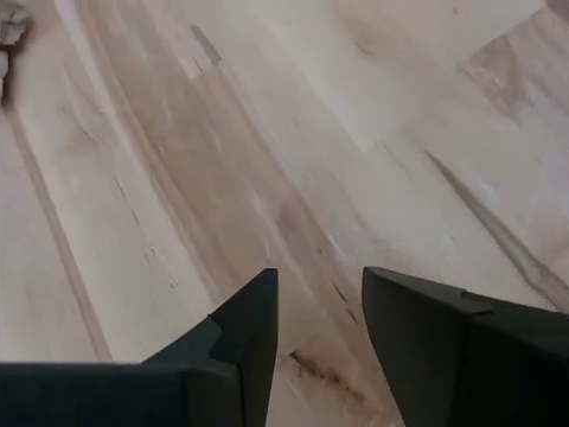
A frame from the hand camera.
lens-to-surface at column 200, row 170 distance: 167 mm
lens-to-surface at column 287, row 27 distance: 172 mm
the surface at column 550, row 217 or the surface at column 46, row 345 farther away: the surface at column 46, row 345
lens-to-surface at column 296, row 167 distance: 157 mm
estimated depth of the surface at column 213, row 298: 153 mm
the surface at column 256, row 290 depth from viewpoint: 88 mm
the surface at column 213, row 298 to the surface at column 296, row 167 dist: 62 mm
